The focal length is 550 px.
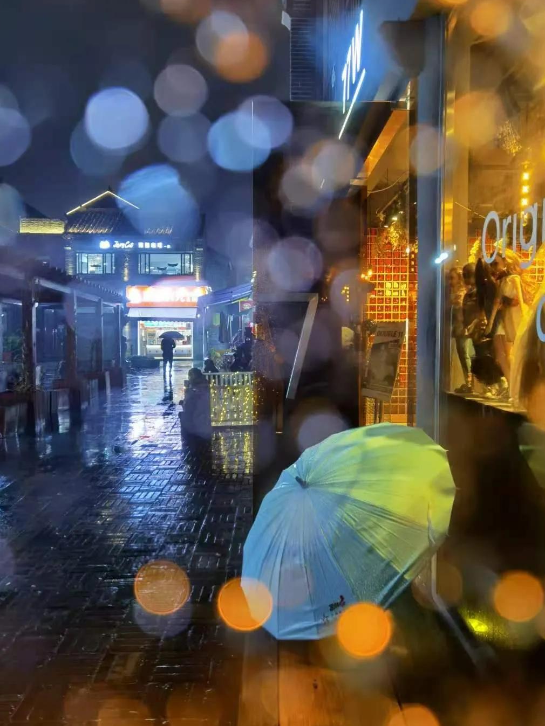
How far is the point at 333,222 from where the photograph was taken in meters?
5.55

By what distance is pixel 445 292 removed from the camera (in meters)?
3.56

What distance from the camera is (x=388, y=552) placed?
2303 mm

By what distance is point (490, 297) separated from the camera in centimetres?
309

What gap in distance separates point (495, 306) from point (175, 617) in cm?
293

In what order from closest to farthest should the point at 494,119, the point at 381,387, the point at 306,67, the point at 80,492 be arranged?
the point at 494,119
the point at 381,387
the point at 80,492
the point at 306,67

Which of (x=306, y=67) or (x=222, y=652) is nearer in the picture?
(x=222, y=652)

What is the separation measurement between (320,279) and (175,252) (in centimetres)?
3763

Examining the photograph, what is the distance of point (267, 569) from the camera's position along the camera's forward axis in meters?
2.49

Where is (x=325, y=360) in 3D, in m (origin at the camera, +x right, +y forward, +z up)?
(0.52, 5.48, 0.03)

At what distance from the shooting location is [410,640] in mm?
3439

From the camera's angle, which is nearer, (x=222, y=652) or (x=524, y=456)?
(x=524, y=456)

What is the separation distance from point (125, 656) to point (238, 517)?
2519 millimetres

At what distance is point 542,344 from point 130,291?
36.8m

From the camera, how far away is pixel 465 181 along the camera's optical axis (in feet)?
11.2

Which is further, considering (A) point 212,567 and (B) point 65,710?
(A) point 212,567

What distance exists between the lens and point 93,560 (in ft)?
15.6

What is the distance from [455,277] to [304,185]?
2430 mm

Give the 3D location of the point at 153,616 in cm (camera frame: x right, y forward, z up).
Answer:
(-83, 382, -177)

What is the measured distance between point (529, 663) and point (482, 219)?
2308 mm

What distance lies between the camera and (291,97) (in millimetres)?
12689

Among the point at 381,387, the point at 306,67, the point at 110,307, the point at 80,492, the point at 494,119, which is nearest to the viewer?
the point at 494,119

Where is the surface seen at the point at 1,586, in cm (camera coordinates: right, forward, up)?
(-210, 426, -173)
